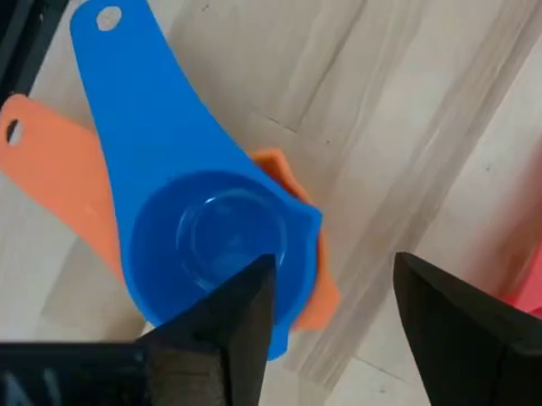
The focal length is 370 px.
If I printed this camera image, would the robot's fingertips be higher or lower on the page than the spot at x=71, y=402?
higher
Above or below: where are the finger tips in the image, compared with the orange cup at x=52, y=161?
below
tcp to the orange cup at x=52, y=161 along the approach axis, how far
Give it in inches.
1.4 inches
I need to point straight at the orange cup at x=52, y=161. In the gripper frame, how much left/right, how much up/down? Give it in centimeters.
left 10.1 centimeters, up 2.4 centimeters
